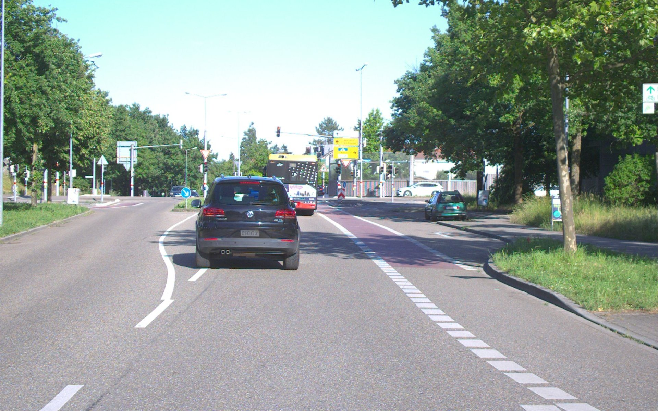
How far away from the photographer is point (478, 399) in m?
8.74

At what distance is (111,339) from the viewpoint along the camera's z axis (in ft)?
38.1

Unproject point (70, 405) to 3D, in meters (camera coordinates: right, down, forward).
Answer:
(-1.78, 1.41, 8.15)

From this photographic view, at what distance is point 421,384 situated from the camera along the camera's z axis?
938 centimetres

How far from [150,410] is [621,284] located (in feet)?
35.5

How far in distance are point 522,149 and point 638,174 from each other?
1835cm

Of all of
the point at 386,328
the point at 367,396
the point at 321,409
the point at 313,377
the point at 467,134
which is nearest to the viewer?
the point at 321,409

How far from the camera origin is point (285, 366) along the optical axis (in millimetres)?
10102

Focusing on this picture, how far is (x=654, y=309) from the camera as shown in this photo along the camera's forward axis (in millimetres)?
14336

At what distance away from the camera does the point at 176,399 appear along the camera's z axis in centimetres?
837

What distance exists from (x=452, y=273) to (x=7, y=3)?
2795 cm

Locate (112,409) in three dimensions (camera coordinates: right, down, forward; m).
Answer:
(-1.46, 1.41, 7.99)

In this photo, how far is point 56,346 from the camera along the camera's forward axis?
36.3ft

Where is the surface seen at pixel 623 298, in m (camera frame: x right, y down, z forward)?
(3.85, 1.26, 15.23)

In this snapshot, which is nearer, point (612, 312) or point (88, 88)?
point (612, 312)

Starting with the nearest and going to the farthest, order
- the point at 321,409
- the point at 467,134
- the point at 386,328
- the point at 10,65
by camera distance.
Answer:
the point at 321,409
the point at 386,328
the point at 10,65
the point at 467,134

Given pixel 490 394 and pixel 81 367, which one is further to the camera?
pixel 81 367

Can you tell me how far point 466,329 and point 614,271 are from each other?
6.90 m

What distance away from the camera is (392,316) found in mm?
13986

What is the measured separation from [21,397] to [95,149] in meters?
59.6

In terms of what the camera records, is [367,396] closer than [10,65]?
Yes

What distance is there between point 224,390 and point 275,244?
10955mm

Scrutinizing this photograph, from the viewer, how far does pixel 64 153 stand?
6592 centimetres
